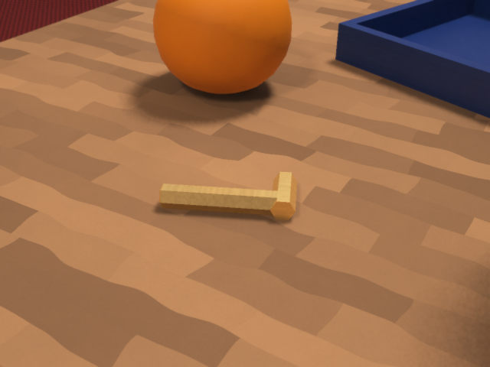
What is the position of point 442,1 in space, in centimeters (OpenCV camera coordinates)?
(12.3, -11.3, 37.9)

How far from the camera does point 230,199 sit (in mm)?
213

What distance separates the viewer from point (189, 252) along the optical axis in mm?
198

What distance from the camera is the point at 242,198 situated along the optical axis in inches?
8.35

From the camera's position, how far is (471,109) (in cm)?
28.8

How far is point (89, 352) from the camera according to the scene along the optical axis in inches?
6.37

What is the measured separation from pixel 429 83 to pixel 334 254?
0.462ft

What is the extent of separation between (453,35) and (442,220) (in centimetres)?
19.6

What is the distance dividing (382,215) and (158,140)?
10.2 cm

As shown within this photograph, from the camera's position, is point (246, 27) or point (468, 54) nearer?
point (246, 27)

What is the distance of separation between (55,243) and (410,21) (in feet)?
0.848

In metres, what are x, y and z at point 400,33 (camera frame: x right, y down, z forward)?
(0.092, -0.090, 0.363)

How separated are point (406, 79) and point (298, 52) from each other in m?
0.070

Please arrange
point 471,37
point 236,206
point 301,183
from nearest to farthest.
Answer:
1. point 236,206
2. point 301,183
3. point 471,37

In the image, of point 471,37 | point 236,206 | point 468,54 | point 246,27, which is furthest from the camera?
point 471,37

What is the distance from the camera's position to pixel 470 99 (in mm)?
287

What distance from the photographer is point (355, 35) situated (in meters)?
0.326

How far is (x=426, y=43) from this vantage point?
35.9 centimetres

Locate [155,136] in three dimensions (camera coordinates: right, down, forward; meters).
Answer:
(-0.039, -0.020, 0.264)

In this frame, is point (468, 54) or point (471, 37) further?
point (471, 37)

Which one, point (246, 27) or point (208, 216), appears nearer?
point (208, 216)

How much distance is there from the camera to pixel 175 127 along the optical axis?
27.2 cm

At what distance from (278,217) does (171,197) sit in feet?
0.125
